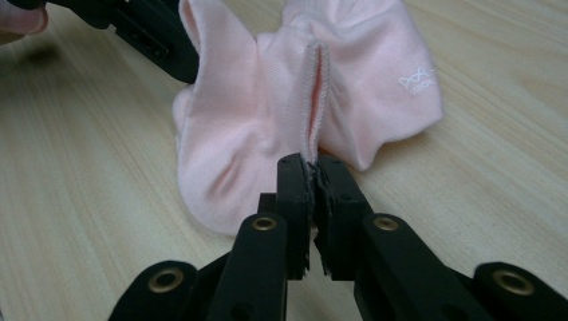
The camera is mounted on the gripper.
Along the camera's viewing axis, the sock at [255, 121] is 11.4 centimetres out.
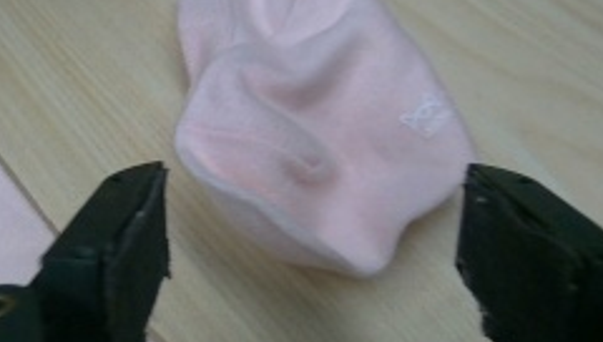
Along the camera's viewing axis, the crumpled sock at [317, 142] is 15.4 centimetres out.
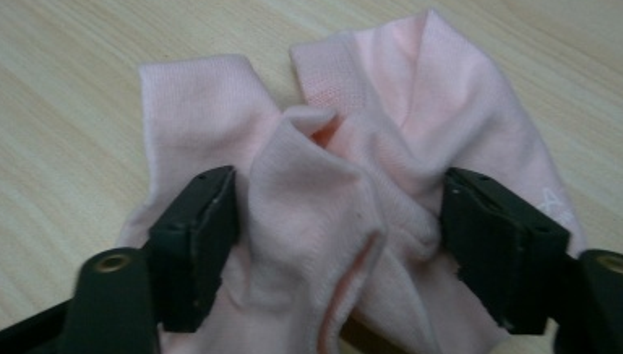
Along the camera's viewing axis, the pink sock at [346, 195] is 9.1 centimetres out.
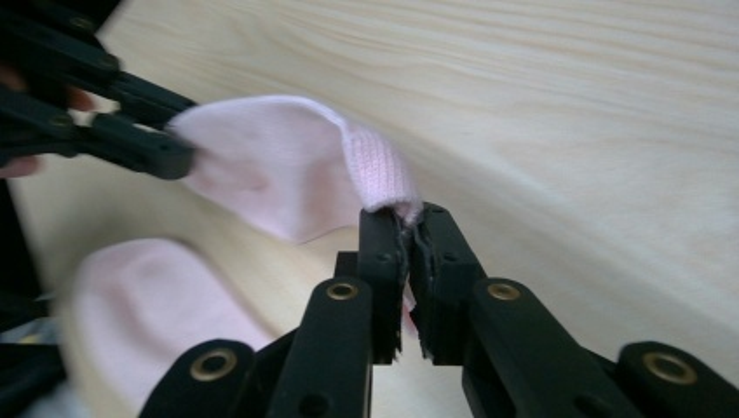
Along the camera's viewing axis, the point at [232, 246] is 21.5 centimetres out.
